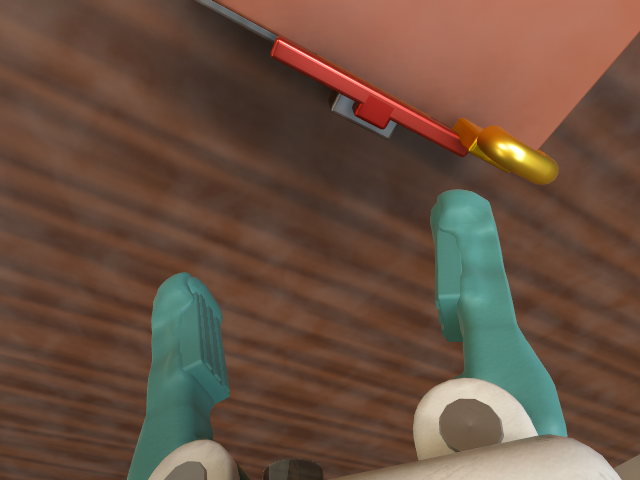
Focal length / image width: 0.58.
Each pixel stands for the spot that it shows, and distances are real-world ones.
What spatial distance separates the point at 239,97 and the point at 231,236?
11.6 centimetres

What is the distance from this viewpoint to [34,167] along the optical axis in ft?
0.914

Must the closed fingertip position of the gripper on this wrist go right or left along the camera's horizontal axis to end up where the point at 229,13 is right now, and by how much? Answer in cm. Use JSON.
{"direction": "left", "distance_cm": 4.2}

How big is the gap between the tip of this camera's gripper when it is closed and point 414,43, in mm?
128

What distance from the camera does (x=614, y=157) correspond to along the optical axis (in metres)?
0.299

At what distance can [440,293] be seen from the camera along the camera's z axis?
8.4 centimetres

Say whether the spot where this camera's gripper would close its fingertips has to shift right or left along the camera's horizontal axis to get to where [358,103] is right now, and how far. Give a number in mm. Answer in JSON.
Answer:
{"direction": "right", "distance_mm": 19}

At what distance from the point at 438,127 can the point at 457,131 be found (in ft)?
0.047

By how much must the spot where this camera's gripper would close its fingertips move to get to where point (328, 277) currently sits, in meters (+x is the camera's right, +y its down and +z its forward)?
(0.009, 0.029, 0.232)

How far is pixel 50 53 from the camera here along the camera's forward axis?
9.32 inches

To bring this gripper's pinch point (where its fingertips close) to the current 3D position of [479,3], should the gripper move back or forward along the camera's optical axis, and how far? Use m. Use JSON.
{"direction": "forward", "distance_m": 0.053}

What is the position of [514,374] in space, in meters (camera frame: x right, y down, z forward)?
(0.033, 0.023, 0.065)

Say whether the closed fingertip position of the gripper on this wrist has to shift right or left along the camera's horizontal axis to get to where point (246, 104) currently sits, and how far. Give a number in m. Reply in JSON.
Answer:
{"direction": "left", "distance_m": 0.050}

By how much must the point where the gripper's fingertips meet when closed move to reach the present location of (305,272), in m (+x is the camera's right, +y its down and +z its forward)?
(-0.013, 0.024, 0.227)

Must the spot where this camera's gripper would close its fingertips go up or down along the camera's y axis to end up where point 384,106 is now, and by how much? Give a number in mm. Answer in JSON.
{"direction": "up", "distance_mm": 70}

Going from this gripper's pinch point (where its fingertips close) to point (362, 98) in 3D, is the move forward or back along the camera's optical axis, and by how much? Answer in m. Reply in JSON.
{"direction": "forward", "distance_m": 0.054}

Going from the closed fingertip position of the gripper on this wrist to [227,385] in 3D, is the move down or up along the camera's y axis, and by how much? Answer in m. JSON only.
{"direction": "down", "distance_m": 0.032}

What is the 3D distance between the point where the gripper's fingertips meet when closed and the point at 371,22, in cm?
12.4

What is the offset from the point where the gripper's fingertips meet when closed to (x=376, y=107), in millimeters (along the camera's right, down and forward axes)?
(27, -69, 56)

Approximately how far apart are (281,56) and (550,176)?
0.413 ft
